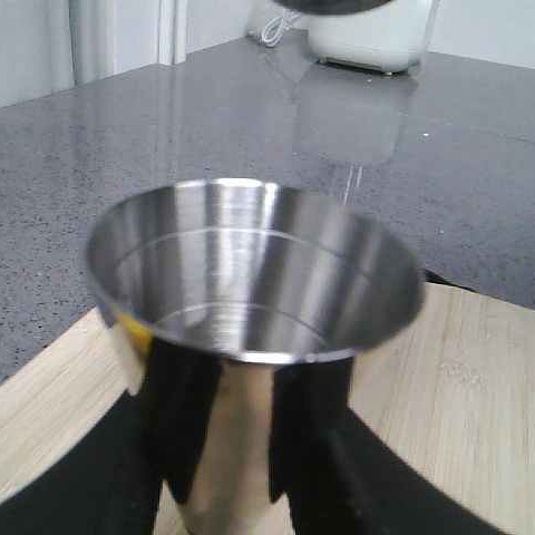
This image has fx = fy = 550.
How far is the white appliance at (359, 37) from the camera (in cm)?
93.2
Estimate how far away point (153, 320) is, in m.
0.094
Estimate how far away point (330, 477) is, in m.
0.077
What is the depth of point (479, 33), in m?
1.175
